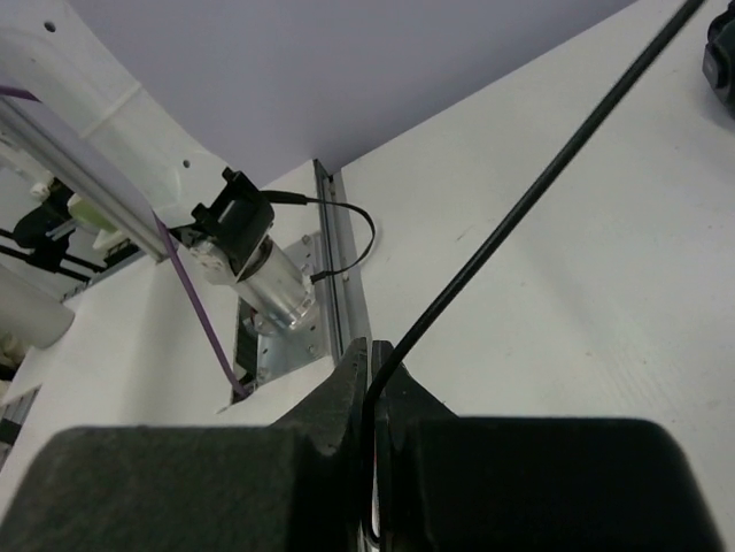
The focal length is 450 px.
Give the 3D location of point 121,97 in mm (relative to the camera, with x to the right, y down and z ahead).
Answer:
(-189, -136, 334)

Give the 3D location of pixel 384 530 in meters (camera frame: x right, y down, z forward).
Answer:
(0.002, 0.035, 0.062)

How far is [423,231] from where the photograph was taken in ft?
1.631

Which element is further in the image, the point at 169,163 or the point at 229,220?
the point at 229,220

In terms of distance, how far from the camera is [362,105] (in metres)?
0.669

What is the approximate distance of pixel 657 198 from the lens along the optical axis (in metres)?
0.378

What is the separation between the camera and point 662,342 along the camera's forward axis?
0.996 feet

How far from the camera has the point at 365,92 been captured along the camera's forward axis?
25.89 inches

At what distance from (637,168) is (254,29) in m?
0.487

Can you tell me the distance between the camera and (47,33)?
0.299 m

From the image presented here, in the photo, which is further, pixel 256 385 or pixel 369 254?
pixel 369 254

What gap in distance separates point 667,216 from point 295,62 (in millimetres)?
495

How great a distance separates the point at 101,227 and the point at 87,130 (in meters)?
0.813

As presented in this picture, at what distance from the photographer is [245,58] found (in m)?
0.604

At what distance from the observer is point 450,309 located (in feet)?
1.344

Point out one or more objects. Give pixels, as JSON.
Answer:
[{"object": "cable", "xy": [539, 185]}]

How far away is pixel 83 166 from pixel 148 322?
0.799 feet

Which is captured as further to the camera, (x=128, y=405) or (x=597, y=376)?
(x=128, y=405)
